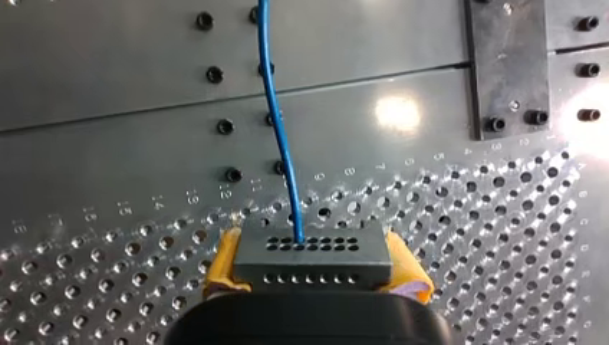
d(the surface at 28,207, the surface at 148,147) (inches) = 3.0
measured distance the surface at 530,268 to the surface at 328,111 (inches) = 7.2
point-to-point distance the surface at 48,92–the surface at 470,219 (inches) = 10.7
proximity winner the surface at 470,219 vs the surface at 48,92 = surface at 48,92
